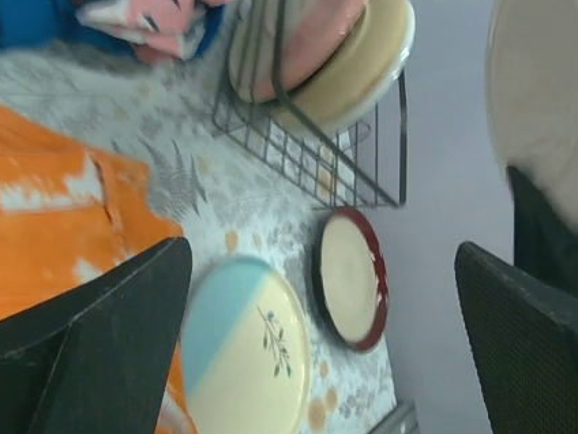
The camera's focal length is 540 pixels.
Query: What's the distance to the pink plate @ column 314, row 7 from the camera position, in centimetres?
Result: 48.1 centimetres
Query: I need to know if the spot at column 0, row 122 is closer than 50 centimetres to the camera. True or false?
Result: true
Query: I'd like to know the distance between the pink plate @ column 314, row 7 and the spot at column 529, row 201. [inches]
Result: 10.7 inches
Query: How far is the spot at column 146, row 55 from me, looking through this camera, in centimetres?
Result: 47.4 centimetres
